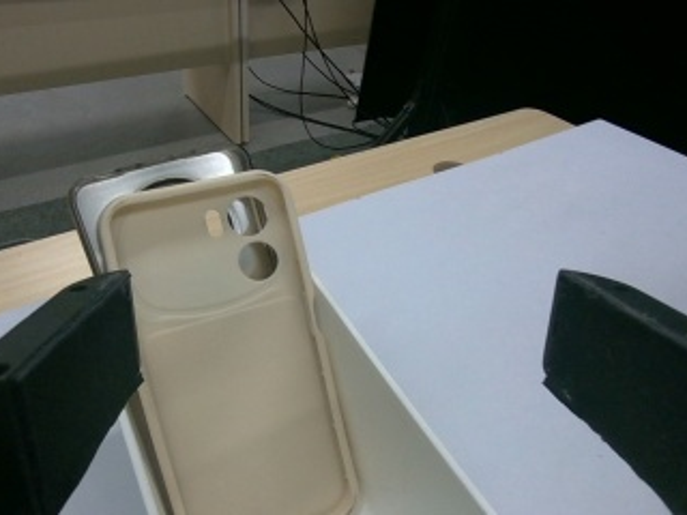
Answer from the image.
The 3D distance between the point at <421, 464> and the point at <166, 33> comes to 1553 mm.
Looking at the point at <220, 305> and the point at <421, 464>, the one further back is the point at <220, 305>.
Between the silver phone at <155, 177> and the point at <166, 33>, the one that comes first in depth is the silver phone at <155, 177>.
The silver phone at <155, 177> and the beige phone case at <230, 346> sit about 80 mm from each other.
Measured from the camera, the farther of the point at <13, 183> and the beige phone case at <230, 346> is the point at <13, 183>.
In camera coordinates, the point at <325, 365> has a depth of 219 mm.
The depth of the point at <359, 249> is 382 mm.
